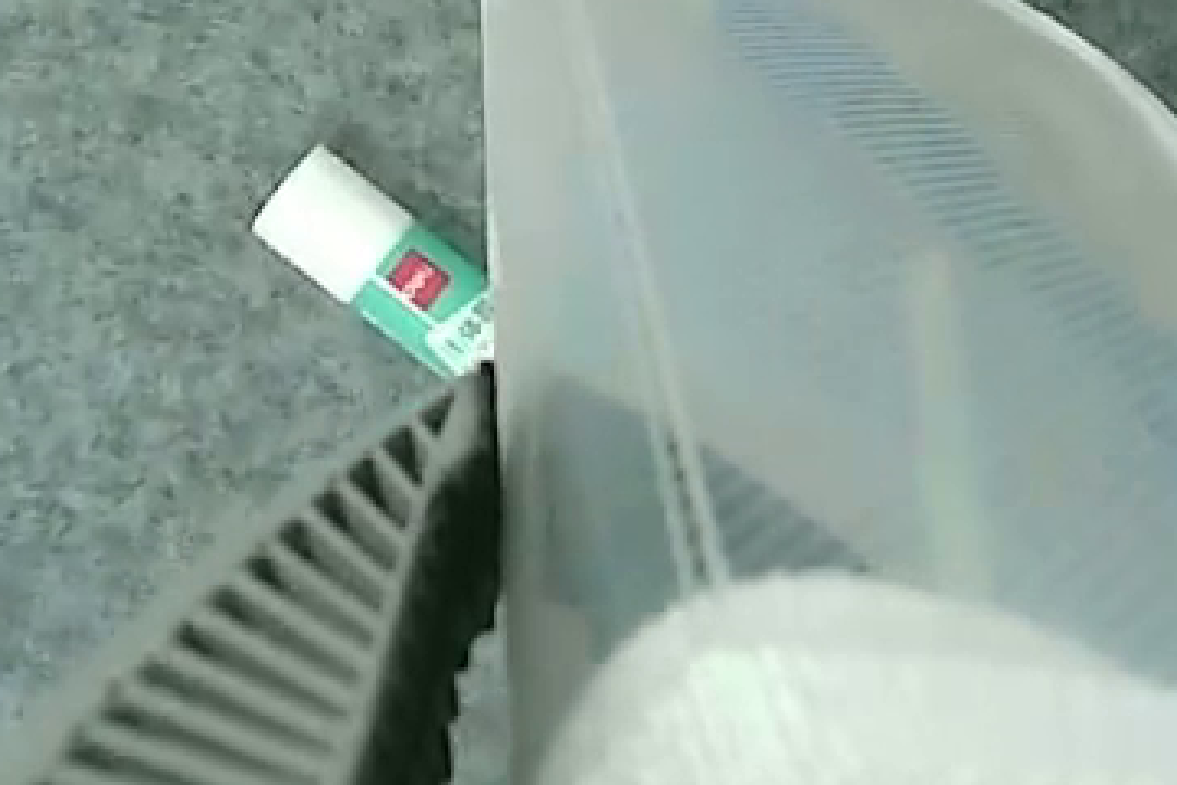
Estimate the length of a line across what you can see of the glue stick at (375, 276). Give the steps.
Actual size ≈ 1.8 cm
Opposite edges: (352, 306), (417, 224)
Size in pixels = sqrt((417 - 352)^2 + (306 - 224)^2) = 105 px
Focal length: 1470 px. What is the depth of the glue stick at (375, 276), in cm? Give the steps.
Depth = focal length * actual size / size in pixels = 1470 * 1.8 / 105 = 25.2 cm
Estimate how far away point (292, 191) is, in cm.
25.2
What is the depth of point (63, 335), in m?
0.265
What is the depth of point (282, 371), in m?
0.269
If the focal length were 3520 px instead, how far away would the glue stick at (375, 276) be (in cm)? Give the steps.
Depth = focal length * actual size / size in pixels = 3520 * 1.8 / 105 = 60.3 cm
